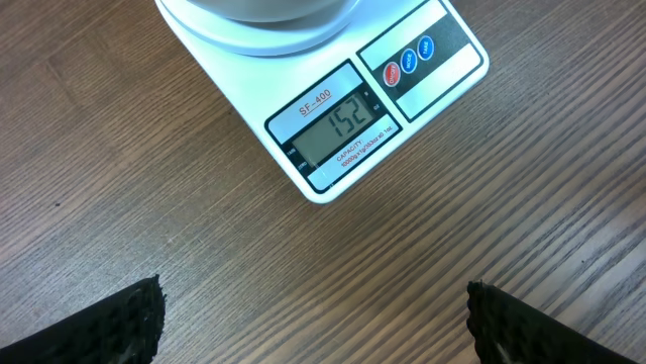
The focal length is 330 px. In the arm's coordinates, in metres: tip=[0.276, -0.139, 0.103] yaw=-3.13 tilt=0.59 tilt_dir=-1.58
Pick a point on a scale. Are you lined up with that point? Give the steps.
Scale: pixel (335, 79)
Where the gripper would land: (320, 259)
Error right in the image ≈ 0.007 m
Error up in the image ≈ 0.109 m
Image right, in the arm's axes = (cos(yaw), sin(yaw)) = (cos(-3.13), sin(-3.13)) = (-1.000, -0.012)
Image up, in the arm's axes = (-sin(yaw), cos(yaw)) = (0.012, -1.000)
Move = error right × image right + error up × image up = 0.007 × (-1.000, -0.012) + 0.109 × (0.012, -1.000) = (-0.006, -0.109) m
Goal = tip + move = (0.276, -0.139) + (-0.006, -0.109) = (0.270, -0.248) m
Length of the move = √((-0.006)² + (-0.109)²) = 0.109 m
Lined up (within 0.02 m)? 0.109 ≥ 0.02, so no
